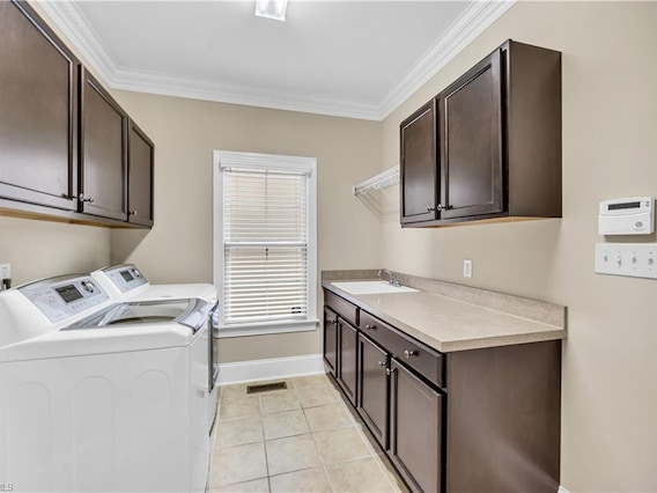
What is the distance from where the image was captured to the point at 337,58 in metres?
2.50

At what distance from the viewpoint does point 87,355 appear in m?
1.26

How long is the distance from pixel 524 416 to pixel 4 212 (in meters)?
2.47

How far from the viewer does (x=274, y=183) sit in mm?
3114

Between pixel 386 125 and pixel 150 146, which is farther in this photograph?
pixel 386 125

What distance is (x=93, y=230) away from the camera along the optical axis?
2471 millimetres

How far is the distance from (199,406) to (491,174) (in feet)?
5.91

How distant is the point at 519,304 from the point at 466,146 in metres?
0.89

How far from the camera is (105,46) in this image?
2383mm

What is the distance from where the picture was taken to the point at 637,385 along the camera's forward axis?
1215 mm

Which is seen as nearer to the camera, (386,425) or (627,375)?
(627,375)

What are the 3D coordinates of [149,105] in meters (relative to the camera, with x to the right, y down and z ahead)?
(-1.55, -1.22, 2.81)

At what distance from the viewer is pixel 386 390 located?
1807mm

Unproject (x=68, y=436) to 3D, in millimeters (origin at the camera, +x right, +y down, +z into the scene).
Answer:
(-987, 724, 1237)

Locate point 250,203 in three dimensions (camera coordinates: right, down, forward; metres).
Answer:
(-0.74, -0.41, 3.06)

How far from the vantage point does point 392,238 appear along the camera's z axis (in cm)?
318

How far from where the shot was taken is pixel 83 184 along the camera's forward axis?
159 centimetres

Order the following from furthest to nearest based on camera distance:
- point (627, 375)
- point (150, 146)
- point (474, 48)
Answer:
point (150, 146), point (474, 48), point (627, 375)

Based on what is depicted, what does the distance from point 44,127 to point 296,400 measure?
2391mm

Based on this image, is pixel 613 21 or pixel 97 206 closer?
pixel 613 21

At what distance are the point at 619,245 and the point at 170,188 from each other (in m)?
3.06

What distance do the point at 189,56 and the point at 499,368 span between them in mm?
2915

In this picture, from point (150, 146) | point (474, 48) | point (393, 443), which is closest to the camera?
point (393, 443)
